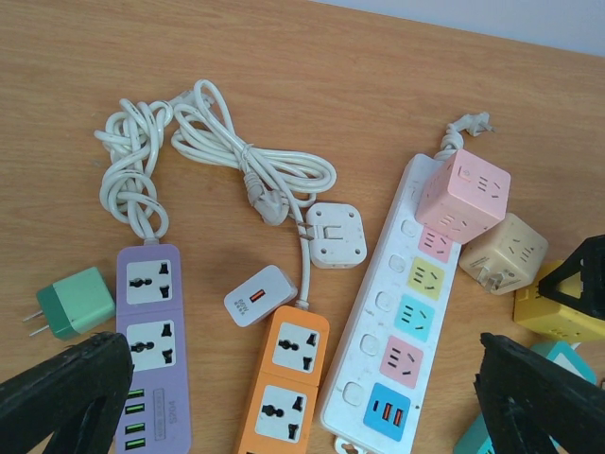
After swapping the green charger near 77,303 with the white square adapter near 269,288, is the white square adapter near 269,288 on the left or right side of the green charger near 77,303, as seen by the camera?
left
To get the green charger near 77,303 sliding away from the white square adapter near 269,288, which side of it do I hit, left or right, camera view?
right
